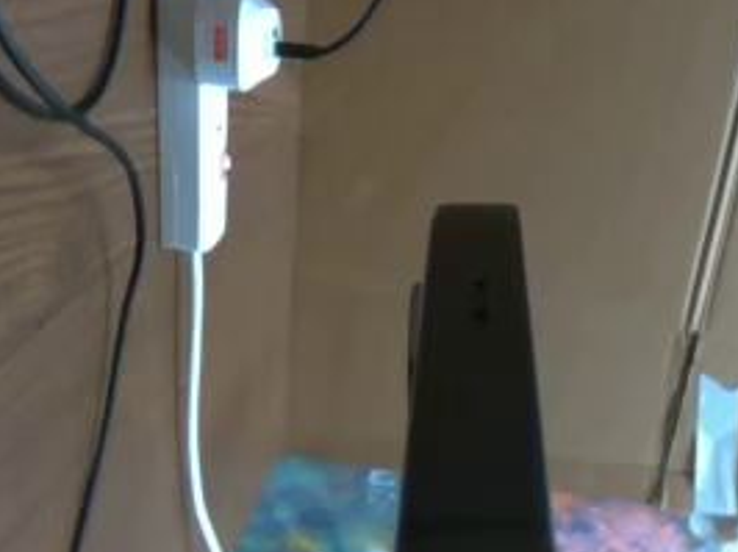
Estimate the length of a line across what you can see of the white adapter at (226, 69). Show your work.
Actual span ≈ 6.3 cm
Endpoints: (159, 69), (276, 69)
Span in pixels = 276 − 159 = 117 px
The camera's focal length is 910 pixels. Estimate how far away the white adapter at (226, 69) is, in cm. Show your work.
Depth = focal length × actual span ÷ span in pixels = 910 × 6.3 ÷ 117 = 49.0 cm
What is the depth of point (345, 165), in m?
0.94
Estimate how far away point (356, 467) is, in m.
1.08
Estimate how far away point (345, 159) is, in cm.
93.4
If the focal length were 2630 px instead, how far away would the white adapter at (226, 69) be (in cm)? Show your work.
Depth = focal length × actual span ÷ span in pixels = 2630 × 6.3 ÷ 117 = 141.6 cm
